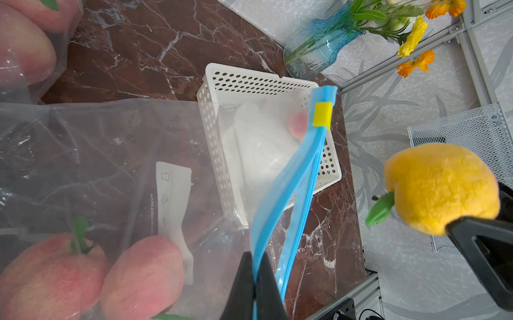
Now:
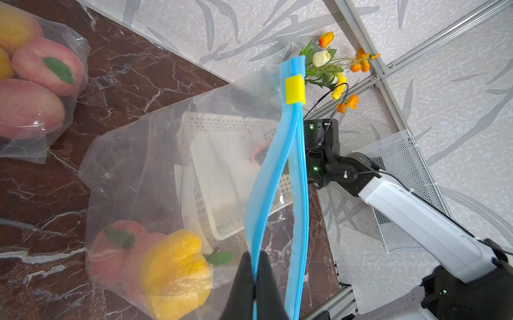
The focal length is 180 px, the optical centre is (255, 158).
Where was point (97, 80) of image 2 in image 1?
[99, 14]
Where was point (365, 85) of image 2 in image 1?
[439, 40]
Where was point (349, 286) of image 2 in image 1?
[375, 273]
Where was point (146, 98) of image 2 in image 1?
[161, 43]
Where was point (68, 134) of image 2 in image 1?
[66, 85]
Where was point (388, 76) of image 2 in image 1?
[479, 27]
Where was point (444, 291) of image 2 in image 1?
moved
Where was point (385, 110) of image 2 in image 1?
[462, 75]
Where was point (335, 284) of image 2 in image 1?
[362, 271]
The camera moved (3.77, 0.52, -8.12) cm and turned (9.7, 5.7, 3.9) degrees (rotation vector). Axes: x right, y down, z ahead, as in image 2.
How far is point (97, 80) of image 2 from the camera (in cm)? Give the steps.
Match in image 1: (99, 14)
Lens distortion: small, but non-square pixels can throw off triangulation
Depth by eye: about 36.2 cm
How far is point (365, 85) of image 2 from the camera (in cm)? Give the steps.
Match in image 1: (439, 40)
Lens distortion: small, but non-square pixels can throw off triangulation
Depth by eye: about 78.5 cm
